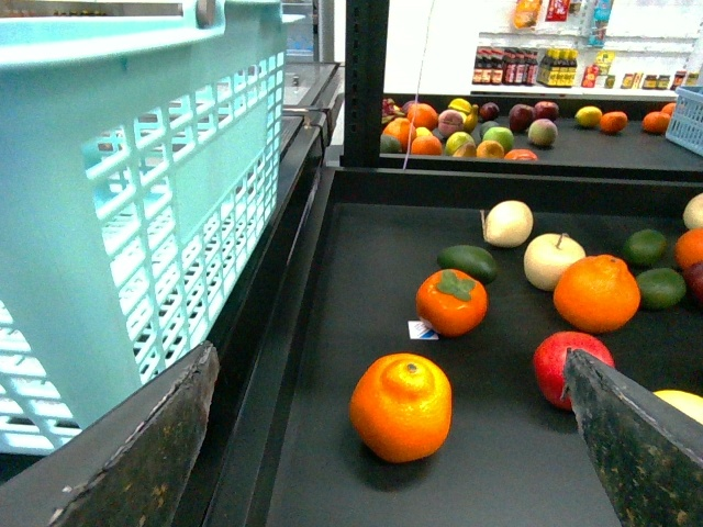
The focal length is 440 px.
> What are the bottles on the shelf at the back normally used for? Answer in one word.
Storage
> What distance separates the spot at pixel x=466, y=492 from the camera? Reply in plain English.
The camera's distance to the spot at pixel x=466, y=492 comes out to 39.7 centimeters.
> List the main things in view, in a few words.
Fruit, a pale green basket, bottles, black trays, gripper jaws
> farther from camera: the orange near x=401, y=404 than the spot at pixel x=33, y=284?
Yep.
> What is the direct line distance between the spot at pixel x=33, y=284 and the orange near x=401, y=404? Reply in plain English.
The real-world distance between the spot at pixel x=33, y=284 and the orange near x=401, y=404 is approximately 31.1 centimeters.
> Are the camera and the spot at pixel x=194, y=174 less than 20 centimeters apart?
Nope.
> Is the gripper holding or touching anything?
No, the gripper's jaws are open and not holding anything.
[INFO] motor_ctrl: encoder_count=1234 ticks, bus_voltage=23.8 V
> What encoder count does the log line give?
The log line gives an encoder count of 1234 ticks.
